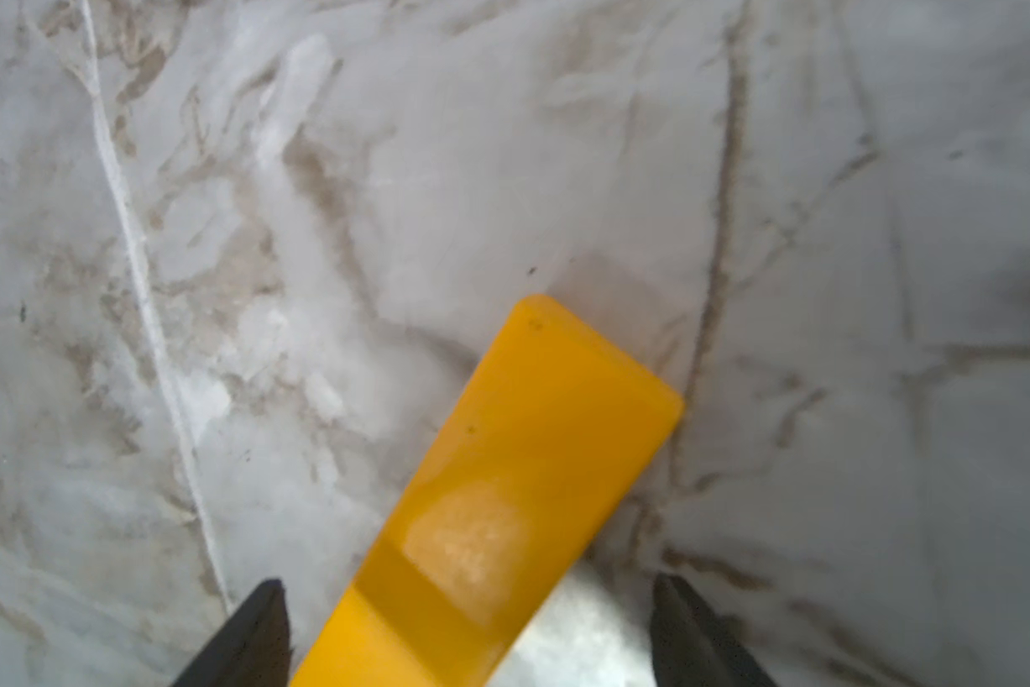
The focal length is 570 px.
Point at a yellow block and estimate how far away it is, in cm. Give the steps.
Location: (561, 422)
Edges: (399, 501), (540, 605)
Size in pixels = sqrt((540 - 399)^2 + (605 - 501)^2) = 175 px
True size: about 2.6 cm
Depth = focal length * true size / size in pixels = 570 * 2.6 / 175 = 8.5 cm
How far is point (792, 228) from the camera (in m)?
0.09
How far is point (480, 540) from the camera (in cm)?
8.9
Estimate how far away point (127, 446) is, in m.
0.15
